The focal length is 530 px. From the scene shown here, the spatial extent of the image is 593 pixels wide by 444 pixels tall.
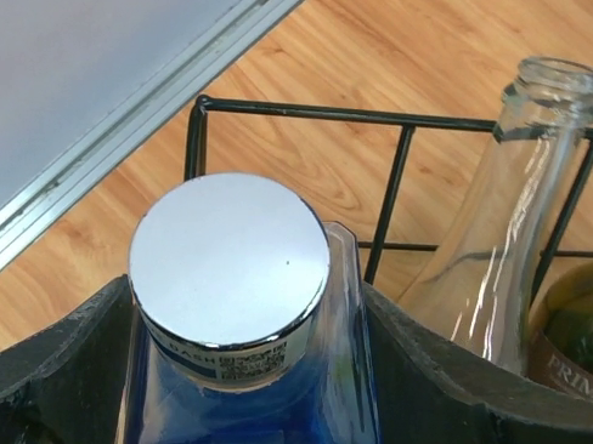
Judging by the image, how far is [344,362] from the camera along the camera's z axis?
12.7 cm

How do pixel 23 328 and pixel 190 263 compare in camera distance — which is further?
pixel 23 328

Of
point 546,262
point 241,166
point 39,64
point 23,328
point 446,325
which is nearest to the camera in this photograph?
point 446,325

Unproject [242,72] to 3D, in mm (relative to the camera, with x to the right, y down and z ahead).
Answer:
(-46, -125, 438)

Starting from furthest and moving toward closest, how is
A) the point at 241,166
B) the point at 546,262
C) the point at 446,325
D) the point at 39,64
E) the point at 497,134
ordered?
the point at 241,166
the point at 39,64
the point at 546,262
the point at 446,325
the point at 497,134

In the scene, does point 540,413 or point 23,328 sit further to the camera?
point 23,328

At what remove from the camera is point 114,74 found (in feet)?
1.36

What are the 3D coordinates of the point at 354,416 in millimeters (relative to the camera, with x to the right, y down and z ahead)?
(13, 44, 120)

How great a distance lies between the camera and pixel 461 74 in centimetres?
47.9

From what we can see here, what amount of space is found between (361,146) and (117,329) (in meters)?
0.35

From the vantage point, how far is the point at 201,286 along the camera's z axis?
10.1cm

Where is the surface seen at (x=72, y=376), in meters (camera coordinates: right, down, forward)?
(-0.038, 0.026, 0.086)

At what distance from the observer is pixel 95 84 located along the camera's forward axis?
40.0 cm

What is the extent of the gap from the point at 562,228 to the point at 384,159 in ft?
0.67

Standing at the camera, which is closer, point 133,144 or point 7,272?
point 7,272

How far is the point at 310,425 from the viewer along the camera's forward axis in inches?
4.60

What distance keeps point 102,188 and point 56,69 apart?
0.09 meters

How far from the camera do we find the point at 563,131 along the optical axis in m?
0.20

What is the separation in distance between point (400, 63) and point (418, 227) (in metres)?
0.15

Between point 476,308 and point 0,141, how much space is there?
321mm

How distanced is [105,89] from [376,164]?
0.754 ft

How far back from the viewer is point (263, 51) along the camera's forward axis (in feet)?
1.47

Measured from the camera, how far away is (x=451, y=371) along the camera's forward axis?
0.09 metres
